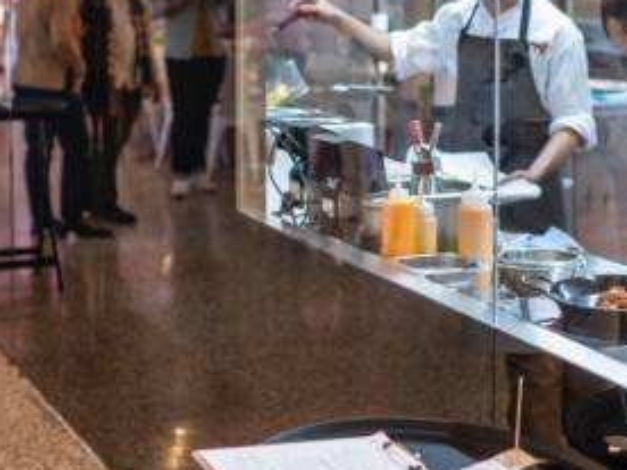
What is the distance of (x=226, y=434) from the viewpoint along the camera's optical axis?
439 cm

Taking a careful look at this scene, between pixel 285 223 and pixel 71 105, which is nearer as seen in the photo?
pixel 285 223

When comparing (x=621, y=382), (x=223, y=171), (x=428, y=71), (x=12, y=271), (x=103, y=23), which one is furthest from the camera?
(x=12, y=271)

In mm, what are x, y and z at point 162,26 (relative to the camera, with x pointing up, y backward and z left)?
(572, -4865, 413)

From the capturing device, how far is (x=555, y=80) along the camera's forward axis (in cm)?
349

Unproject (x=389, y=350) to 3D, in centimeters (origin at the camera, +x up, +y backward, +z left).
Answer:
(-23, -356, -15)

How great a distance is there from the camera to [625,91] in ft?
12.7

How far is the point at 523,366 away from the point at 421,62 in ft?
2.91

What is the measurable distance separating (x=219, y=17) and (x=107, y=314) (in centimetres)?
128

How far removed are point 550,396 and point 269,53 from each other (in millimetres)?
1613

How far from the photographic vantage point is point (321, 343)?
3.90m

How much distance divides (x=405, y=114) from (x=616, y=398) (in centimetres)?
115

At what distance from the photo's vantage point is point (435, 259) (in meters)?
3.51

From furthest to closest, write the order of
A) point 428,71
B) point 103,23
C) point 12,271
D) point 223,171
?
point 12,271 → point 103,23 → point 223,171 → point 428,71

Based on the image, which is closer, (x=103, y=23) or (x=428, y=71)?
(x=428, y=71)

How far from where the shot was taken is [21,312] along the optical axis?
255 inches

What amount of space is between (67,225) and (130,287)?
74 cm

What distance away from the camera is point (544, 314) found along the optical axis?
3.10 meters

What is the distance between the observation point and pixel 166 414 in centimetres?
483

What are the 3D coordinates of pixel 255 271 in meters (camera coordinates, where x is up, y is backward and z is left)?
(-0.09, -4.28, 0.14)

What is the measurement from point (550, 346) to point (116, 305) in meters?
2.60

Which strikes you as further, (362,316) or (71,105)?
(71,105)

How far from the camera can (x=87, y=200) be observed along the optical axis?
5.58m
